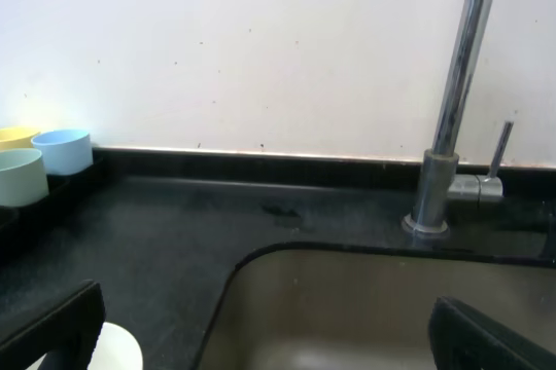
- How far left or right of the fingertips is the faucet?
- 19.8 centimetres right
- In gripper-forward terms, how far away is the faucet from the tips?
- About 27.5 centimetres
